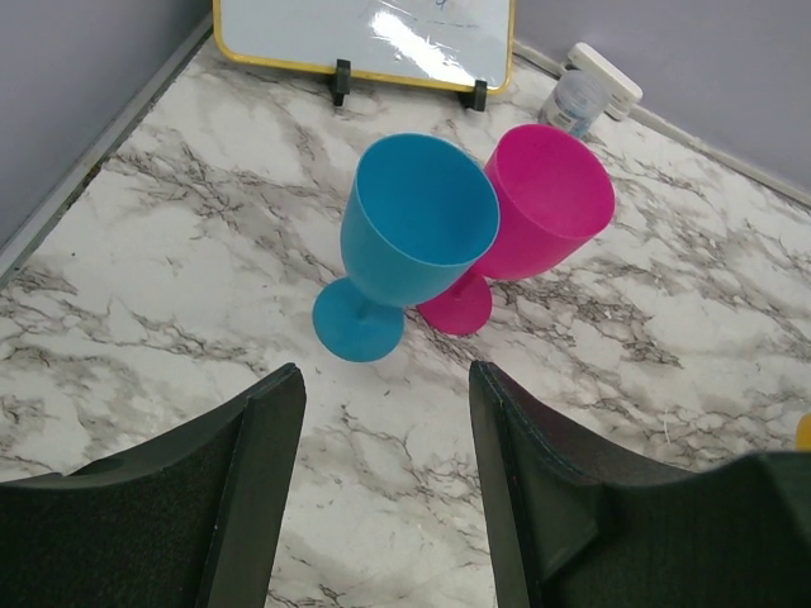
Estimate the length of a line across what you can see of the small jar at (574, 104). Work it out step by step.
True span ≈ 5.6 cm
Endpoints: (552, 90), (596, 118)
Span in pixels = sqrt((596 - 552)^2 + (118 - 90)^2) = 52 px
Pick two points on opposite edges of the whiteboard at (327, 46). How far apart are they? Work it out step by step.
True span ≈ 29.2 cm
Endpoints: (219, 46), (511, 46)
Span in pixels = 511 - 219 = 292 px
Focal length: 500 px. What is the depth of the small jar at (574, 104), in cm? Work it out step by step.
Depth = focal length * true span / span in pixels = 500 * 5.6 / 52 = 53.8 cm
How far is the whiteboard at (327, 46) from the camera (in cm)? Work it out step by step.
Depth = focal length * true span / span in pixels = 500 * 29.2 / 292 = 50.0 cm
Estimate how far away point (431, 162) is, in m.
0.29
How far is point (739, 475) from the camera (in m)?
0.04
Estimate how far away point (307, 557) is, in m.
0.32
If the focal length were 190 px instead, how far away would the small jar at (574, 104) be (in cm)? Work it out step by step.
Depth = focal length * true span / span in pixels = 190 * 5.6 / 52 = 20.5 cm
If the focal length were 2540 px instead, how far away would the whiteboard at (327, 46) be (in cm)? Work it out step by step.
Depth = focal length * true span / span in pixels = 2540 * 29.2 / 292 = 254.0 cm
